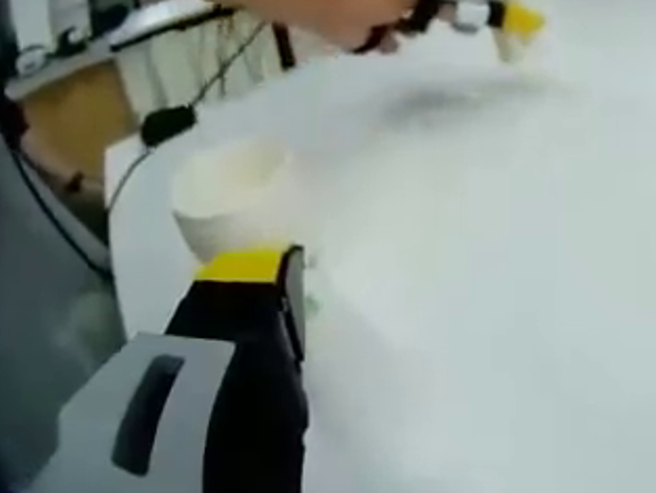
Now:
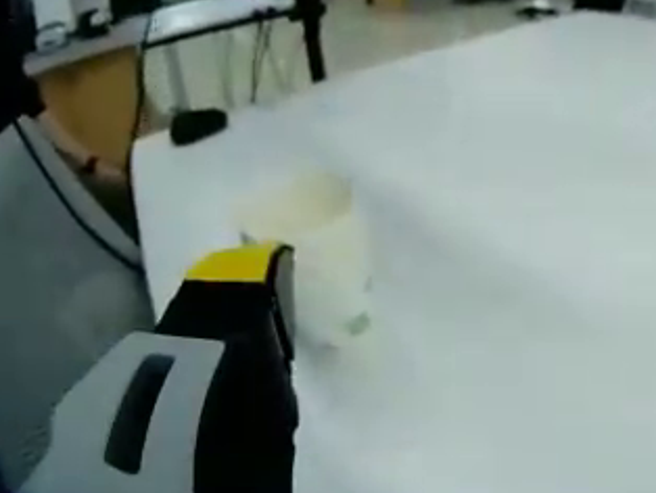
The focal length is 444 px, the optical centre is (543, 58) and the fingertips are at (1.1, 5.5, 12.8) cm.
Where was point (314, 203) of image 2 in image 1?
[246, 174]
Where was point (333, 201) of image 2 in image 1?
[263, 169]
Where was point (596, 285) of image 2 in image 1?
[575, 256]
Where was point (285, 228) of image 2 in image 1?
[217, 202]
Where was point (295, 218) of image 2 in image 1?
[226, 190]
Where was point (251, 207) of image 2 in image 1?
[186, 186]
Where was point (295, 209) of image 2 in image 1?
[226, 182]
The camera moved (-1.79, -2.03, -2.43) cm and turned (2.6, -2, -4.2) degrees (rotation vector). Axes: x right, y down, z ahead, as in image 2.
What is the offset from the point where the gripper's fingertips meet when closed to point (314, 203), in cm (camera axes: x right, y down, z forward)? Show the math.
Same point in image 1: (246, 174)
Lens distortion: too large to triangulate
Depth ≈ 21.2 cm
Right of the camera ≈ -12.6 cm
Down from the camera ≈ 8.0 cm
Offset = (right, down, depth) - fingertips = (-12.6, 8.0, 21.2) - (1.1, 5.5, 12.8) = (-13.7, 2.5, 8.4) cm
Between the fingers? no
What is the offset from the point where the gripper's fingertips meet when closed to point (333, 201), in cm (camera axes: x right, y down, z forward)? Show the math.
Same point in image 1: (263, 169)
Lens distortion: too large to triangulate
Depth ≈ 21.5 cm
Right of the camera ≈ -11.5 cm
Down from the camera ≈ 7.9 cm
Offset = (right, down, depth) - fingertips = (-11.5, 7.9, 21.5) - (1.1, 5.5, 12.8) = (-12.6, 2.4, 8.7) cm
Between the fingers? no
